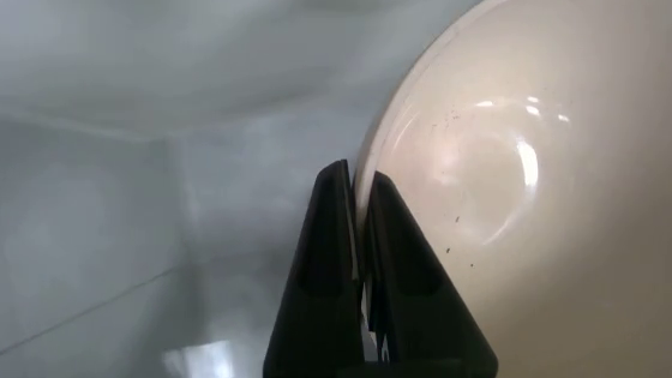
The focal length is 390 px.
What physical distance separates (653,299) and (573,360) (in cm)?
4.5

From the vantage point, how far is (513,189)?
0.18 meters

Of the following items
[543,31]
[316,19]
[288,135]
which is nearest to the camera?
[543,31]

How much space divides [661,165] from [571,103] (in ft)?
0.15

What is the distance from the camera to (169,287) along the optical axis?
1.989 feet

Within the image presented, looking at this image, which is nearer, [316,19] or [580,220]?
[580,220]

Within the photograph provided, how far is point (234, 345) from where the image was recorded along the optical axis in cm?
70.7

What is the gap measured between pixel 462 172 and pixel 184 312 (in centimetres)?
59.3

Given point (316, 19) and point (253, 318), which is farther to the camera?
point (253, 318)

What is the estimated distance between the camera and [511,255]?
18.7 cm

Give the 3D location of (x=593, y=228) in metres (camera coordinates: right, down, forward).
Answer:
(0.120, 0.019, 0.183)

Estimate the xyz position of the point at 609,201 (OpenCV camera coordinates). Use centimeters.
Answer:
(12.5, 0.6, 17.9)

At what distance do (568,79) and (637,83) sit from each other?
0.03 m

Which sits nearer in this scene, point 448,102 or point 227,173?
point 448,102

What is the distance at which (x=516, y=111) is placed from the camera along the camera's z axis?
175 millimetres

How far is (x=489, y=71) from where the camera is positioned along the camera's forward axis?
0.16m

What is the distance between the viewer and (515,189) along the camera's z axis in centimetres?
18.5

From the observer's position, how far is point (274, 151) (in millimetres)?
648

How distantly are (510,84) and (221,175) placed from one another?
0.56 m

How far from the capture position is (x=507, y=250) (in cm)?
18.7

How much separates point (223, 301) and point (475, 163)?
2.039 ft

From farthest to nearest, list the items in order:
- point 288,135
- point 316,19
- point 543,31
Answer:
point 288,135, point 316,19, point 543,31

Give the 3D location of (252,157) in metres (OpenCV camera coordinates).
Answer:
(-0.140, -0.052, 0.651)
